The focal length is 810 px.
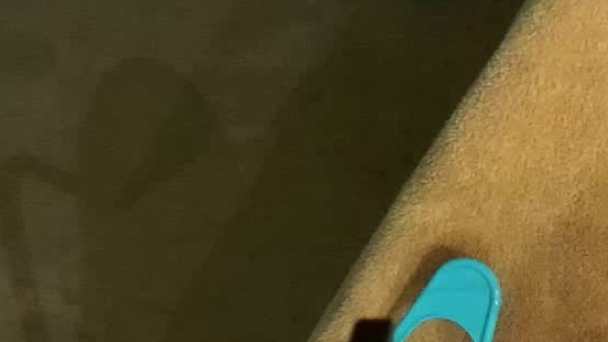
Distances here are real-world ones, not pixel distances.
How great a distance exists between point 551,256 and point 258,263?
3.076ft

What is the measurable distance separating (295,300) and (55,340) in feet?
1.475

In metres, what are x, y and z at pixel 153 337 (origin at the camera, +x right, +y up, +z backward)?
(-0.256, -0.289, -1.445)

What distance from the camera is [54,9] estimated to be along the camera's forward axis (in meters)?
1.502

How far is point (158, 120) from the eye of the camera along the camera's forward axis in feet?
4.729

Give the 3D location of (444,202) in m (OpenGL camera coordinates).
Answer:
(0.087, -0.019, -0.500)

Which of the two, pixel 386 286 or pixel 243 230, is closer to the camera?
pixel 386 286

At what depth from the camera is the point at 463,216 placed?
496mm

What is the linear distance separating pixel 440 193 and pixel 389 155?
0.812 meters

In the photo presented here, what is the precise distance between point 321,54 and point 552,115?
886 mm

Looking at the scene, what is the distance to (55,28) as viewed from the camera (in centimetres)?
150.1

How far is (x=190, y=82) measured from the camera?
1422 millimetres

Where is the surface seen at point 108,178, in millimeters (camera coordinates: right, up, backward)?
(-325, -17, -1471)

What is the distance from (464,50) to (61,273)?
2.619ft

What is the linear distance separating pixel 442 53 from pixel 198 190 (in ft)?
1.534

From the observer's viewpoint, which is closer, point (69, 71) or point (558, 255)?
point (558, 255)

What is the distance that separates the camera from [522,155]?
0.487 metres

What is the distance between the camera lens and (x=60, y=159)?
1.501m

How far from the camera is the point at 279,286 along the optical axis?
137.2 centimetres

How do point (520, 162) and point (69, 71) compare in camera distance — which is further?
point (69, 71)

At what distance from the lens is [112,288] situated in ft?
4.825
